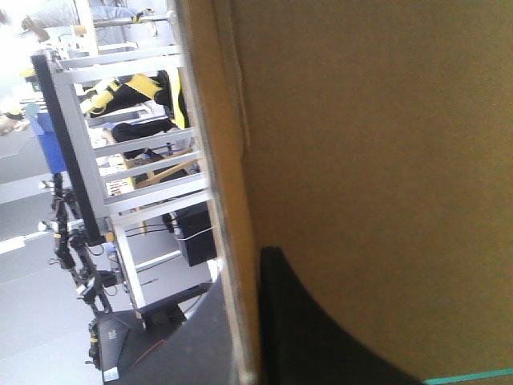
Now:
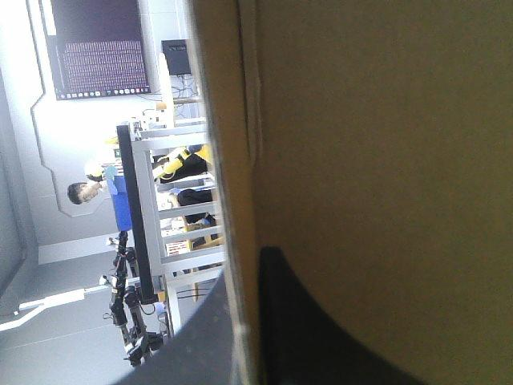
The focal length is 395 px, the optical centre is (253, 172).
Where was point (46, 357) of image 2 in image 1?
out of view
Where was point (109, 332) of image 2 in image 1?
[57, 274]
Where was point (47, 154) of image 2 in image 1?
out of view
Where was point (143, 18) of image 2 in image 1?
out of view
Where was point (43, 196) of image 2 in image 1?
out of view
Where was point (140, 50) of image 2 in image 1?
out of view
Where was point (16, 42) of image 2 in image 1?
out of view
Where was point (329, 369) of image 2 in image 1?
on the gripper
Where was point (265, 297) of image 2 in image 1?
on the gripper
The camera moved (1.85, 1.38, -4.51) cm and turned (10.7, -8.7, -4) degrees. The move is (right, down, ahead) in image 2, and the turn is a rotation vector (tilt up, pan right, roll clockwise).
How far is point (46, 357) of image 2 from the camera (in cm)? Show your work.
In image 1: out of view, so can't triangulate
Depth by eye ≈ 291.0 cm
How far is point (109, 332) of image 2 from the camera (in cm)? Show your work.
In image 1: (57, 274)
Lens distortion: small
Without the rotation = (57, 274) rotated by (-10.7, 8.7, 4) degrees = (108, 336)
Shift in y = 336 − 332 = 4 px, too small to triangulate
Depth by eye ≈ 312.3 cm
